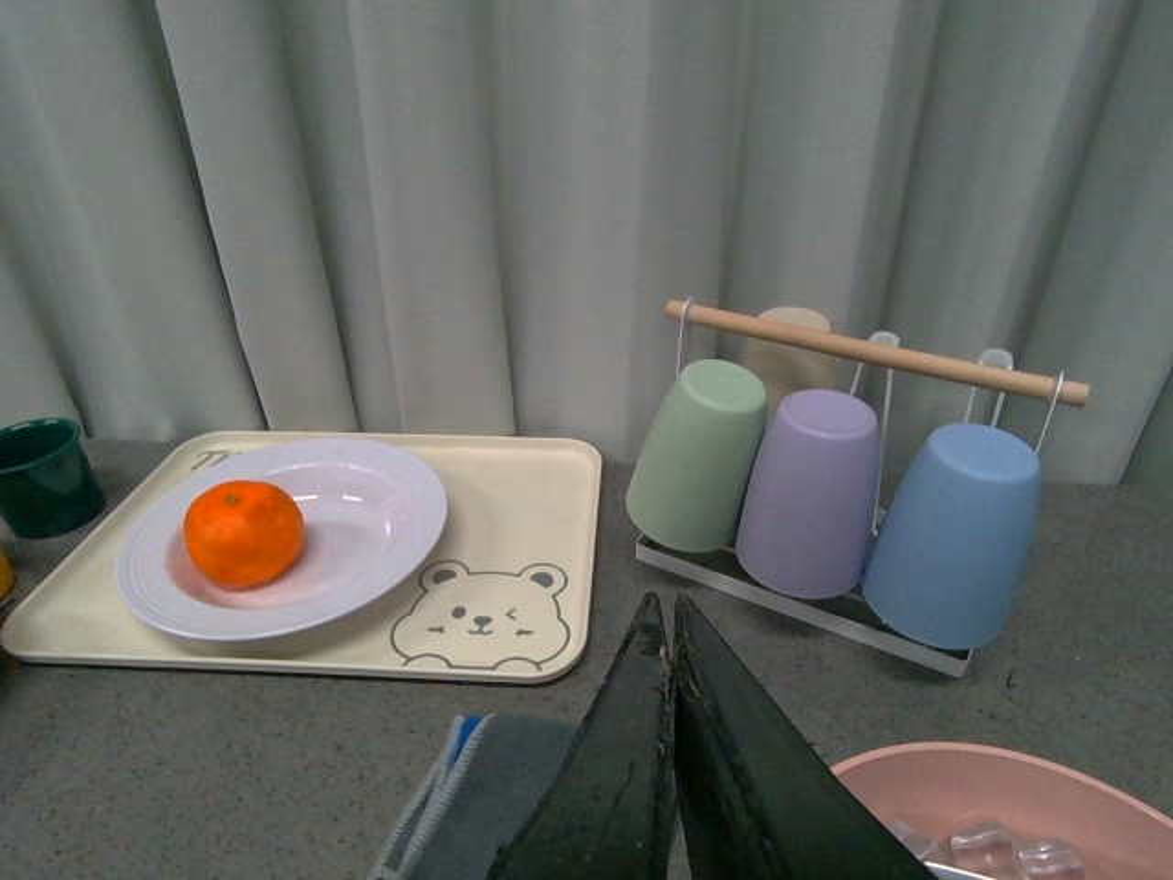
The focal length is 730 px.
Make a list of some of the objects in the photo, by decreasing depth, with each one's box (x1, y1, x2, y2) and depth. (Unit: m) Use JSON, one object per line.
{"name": "white plate", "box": [115, 438, 447, 642], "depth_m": 0.577}
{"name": "green cup", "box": [0, 418, 106, 539], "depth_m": 0.562}
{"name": "beige bear tray", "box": [0, 433, 601, 684], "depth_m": 0.508}
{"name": "beige cup", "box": [740, 306, 838, 418], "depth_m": 0.502}
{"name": "orange fruit", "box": [183, 480, 304, 590], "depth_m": 0.480}
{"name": "cup drying rack", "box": [634, 301, 1091, 678], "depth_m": 0.472}
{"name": "green cup", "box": [627, 359, 768, 552], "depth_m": 0.438}
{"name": "purple cup", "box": [735, 389, 882, 600], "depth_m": 0.407}
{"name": "blue cup", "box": [863, 424, 1041, 651], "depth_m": 0.373}
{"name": "gray folded cloth", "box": [368, 713, 577, 880], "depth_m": 0.368}
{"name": "pink bowl", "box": [832, 742, 1173, 880], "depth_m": 0.292}

